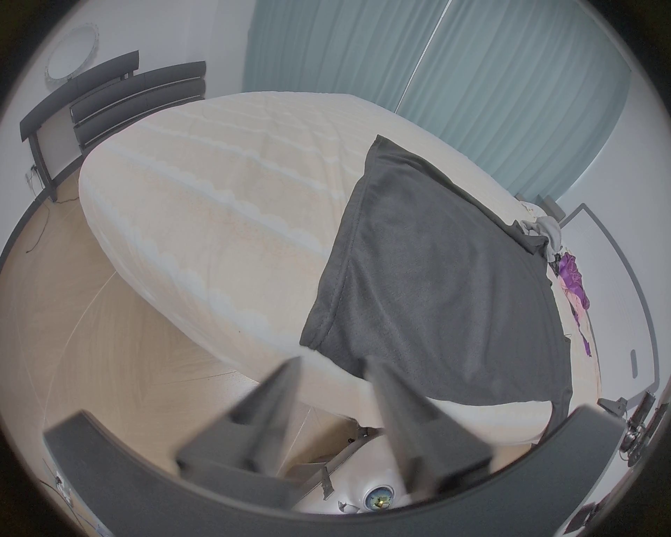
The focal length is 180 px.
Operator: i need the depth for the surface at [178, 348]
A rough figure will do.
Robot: 38 cm
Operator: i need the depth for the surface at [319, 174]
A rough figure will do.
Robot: 20 cm
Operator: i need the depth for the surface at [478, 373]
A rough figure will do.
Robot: 12 cm
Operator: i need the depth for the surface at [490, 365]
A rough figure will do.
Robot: 13 cm
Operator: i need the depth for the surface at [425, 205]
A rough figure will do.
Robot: 23 cm
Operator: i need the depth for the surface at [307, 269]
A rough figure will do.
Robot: 13 cm
